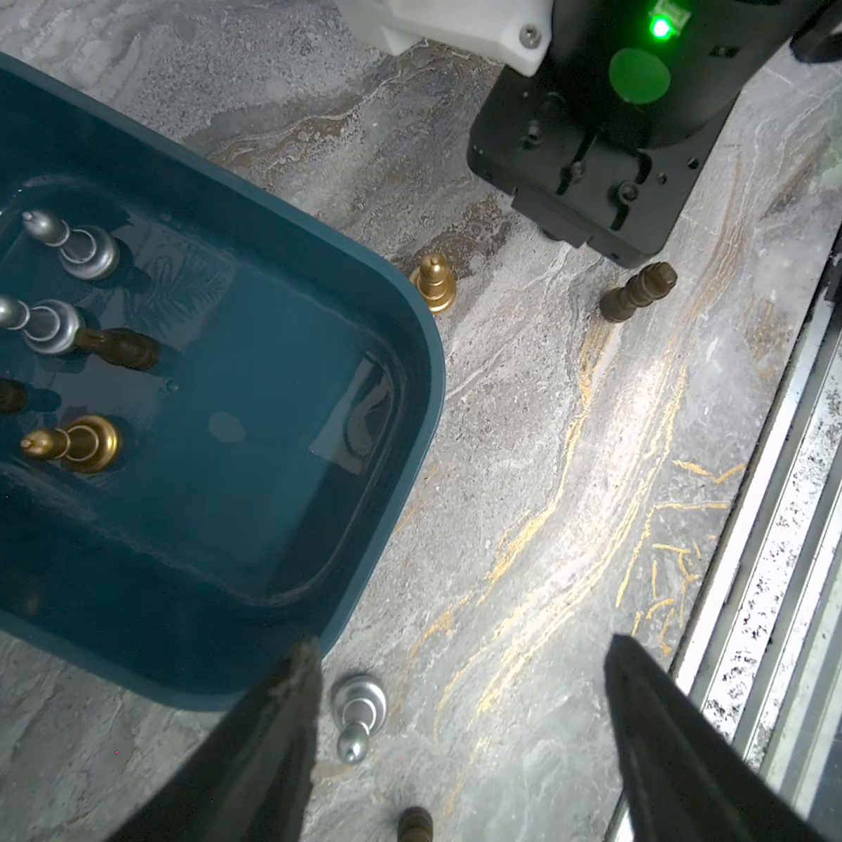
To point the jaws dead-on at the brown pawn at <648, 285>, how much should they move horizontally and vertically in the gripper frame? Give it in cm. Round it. 8 cm right, 4 cm up.
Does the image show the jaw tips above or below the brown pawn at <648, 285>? Below.
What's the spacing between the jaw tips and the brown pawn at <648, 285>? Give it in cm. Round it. About 17 cm.
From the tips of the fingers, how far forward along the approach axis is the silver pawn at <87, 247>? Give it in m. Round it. About 0.16 m.
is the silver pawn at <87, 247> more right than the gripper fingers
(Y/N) N.
